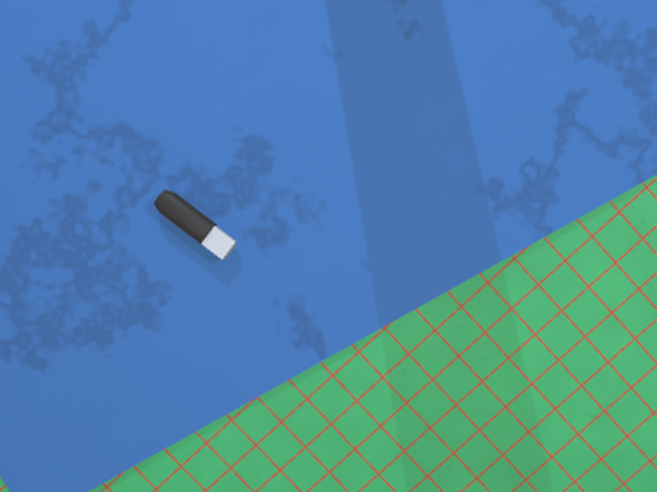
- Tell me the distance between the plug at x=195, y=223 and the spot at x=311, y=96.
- 110mm
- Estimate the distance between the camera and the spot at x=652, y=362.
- 426mm
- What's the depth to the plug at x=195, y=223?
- 432mm
